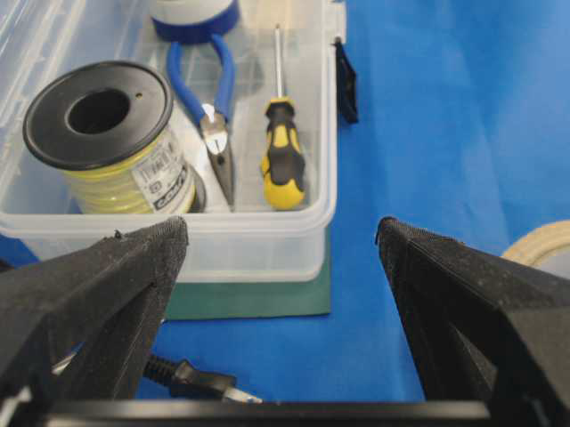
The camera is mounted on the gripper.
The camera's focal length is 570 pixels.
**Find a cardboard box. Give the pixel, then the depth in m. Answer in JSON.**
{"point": null, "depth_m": null}

**At which pixel can you see the box, and how far away, in m? Answer in JSON.**
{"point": [266, 249], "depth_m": 0.297}

**Tell me the distance from the viewpoint to the point at (85, 85). I need it in m. Answer in JSON.**
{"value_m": 0.316}

